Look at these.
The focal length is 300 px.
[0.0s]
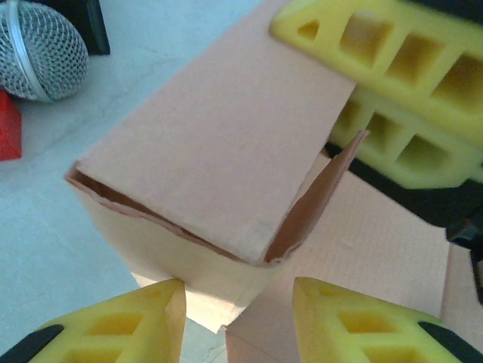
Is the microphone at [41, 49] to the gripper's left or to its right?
left

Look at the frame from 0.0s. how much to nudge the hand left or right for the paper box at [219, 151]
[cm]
0.4 left

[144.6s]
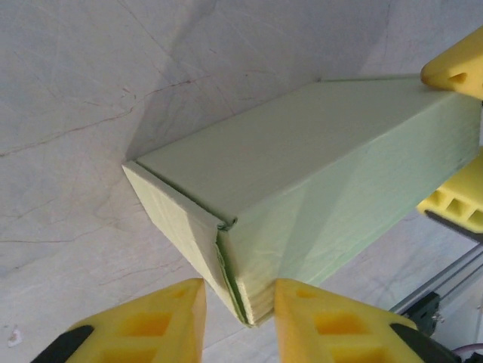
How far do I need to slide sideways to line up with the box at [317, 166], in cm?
2.5 right

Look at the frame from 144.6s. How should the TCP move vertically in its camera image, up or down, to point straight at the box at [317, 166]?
up

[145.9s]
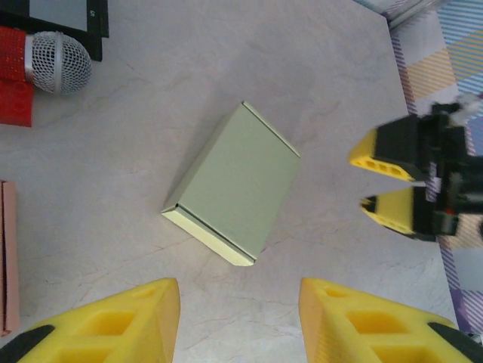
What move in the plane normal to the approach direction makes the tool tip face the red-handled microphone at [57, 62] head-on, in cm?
14.1 left; 5.6 up

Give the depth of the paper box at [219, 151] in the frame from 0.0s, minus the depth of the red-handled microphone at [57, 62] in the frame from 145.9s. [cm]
-16.9

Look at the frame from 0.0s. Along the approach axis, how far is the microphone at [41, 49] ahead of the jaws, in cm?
9.3

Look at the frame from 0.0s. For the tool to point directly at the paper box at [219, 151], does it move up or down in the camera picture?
up

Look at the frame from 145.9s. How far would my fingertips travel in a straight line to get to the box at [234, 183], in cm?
21.5

